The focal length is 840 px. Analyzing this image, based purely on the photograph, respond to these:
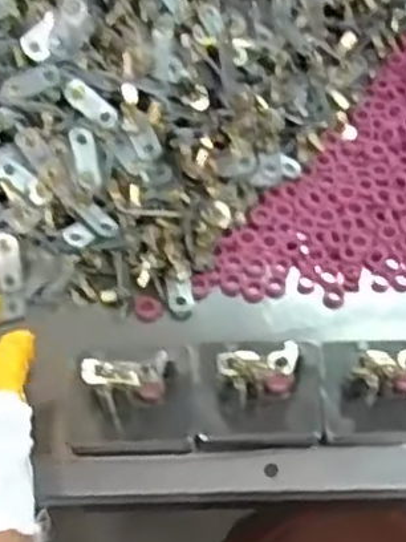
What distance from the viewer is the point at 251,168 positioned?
494 mm

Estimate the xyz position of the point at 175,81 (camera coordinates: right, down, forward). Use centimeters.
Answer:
(-1.5, -10.4, 49.3)

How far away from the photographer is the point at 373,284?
0.482m

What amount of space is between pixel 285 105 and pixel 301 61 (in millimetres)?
37

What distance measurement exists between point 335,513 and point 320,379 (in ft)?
0.297

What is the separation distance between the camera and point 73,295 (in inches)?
19.01

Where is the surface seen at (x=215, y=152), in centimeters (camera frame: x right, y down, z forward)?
(0.8, -6.7, 50.2)

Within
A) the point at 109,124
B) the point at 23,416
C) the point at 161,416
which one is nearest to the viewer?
the point at 23,416

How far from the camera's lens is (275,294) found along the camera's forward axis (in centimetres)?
48.1

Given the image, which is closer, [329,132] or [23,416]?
[23,416]

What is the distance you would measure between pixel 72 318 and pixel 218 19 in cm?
19.2

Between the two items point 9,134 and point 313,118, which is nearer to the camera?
point 9,134

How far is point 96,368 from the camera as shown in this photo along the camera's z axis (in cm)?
40.4

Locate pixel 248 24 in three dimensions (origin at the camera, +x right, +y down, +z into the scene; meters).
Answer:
(0.028, -0.143, 0.521)

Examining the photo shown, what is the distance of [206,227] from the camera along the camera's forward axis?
0.486 metres

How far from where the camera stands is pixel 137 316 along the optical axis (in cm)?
48.1

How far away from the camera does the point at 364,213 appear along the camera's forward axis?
49.8 centimetres

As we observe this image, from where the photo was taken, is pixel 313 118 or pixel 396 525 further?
pixel 313 118

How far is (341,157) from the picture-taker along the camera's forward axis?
0.523 meters

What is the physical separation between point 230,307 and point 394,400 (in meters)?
0.111

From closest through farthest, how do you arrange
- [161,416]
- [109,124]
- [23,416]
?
[23,416]
[161,416]
[109,124]

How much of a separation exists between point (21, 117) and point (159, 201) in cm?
8.6

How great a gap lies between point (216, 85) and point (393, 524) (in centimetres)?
27.0
